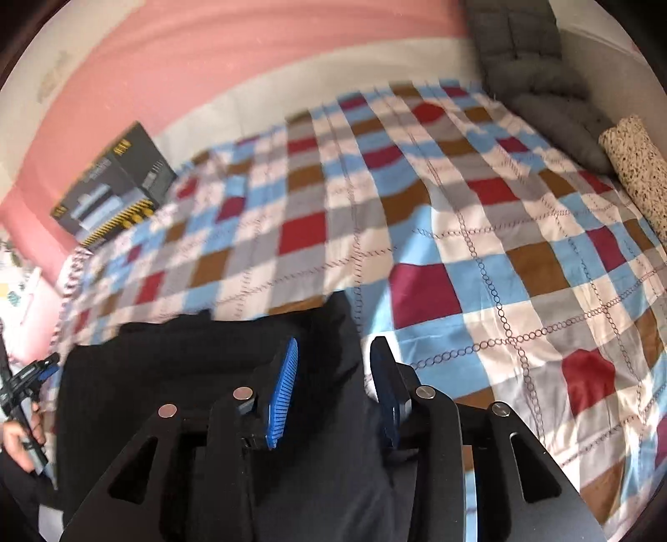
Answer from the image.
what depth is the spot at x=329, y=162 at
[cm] 46 cm.
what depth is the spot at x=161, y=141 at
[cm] 59 cm.
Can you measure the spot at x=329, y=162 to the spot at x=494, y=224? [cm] 32 cm.
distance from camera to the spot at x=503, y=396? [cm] 17 cm.
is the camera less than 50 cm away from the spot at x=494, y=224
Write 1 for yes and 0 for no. 1
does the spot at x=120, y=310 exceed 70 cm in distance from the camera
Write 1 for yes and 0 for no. 0
